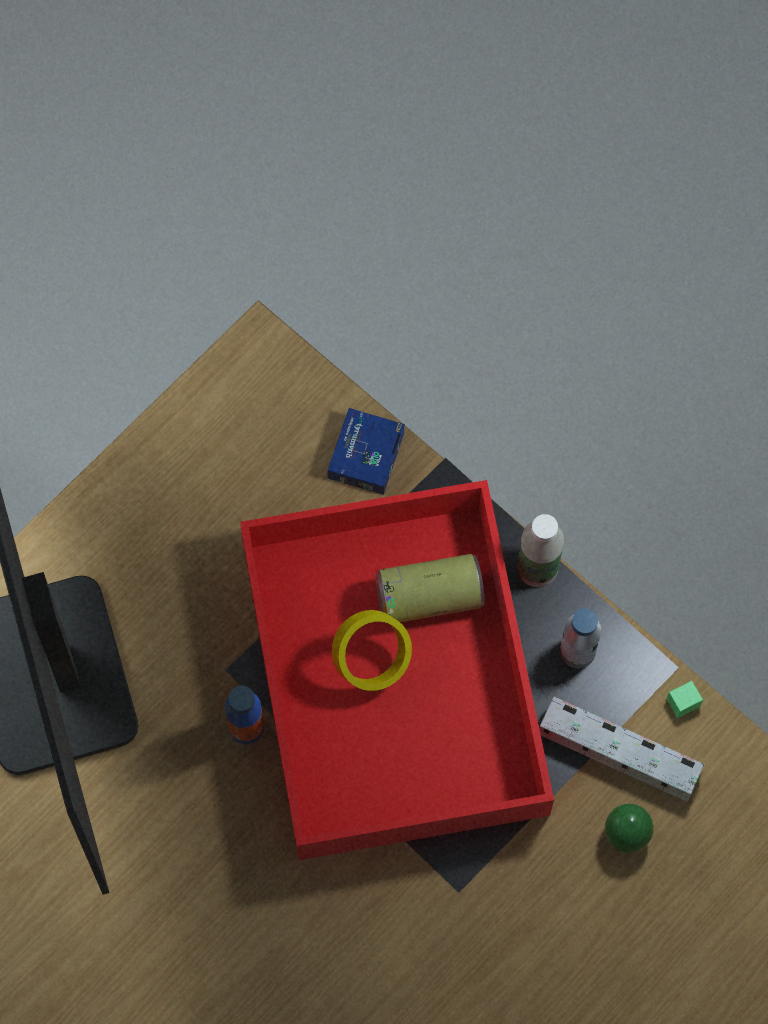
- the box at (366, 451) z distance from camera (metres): 3.31
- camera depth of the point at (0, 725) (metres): 3.21
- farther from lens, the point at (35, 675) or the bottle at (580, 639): bottle at (580, 639)
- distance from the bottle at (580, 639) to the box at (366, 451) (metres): 0.37
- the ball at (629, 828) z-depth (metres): 3.13
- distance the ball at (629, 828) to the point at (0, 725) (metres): 0.75
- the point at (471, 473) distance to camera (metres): 4.23
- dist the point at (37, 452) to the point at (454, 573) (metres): 1.21
